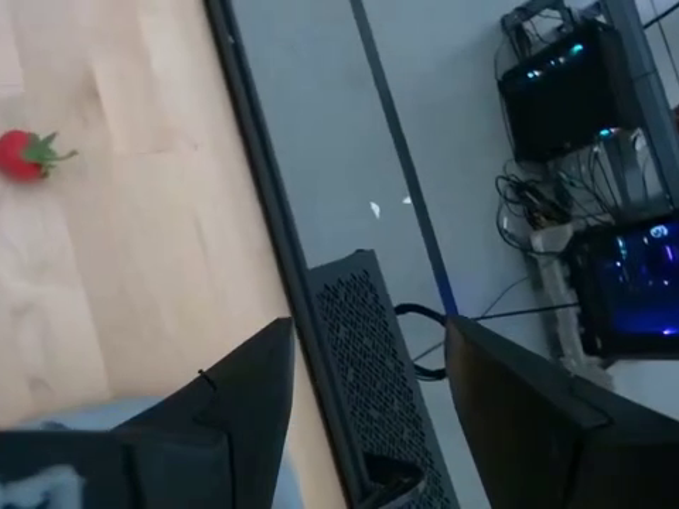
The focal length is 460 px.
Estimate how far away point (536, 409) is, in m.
0.067
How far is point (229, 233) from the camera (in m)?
0.403
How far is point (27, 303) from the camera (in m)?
0.310
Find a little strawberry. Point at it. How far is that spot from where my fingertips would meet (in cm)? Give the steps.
Where the fingertips would meet: pixel (367, 335), depth ≈ 10.9 cm
Little strawberry: pixel (19, 154), depth ≈ 29.9 cm
Forward = object depth - fingertip depth = 29.9 - 10.9 = 19.0 cm
Right of the fingertips ≈ -21.0 cm
Down from the fingertips ≈ -8.6 cm
Total distance = √(forward² + right² + down²) = √(19.0² + (-21.0)² + (-8.6)²) = 29.6 cm
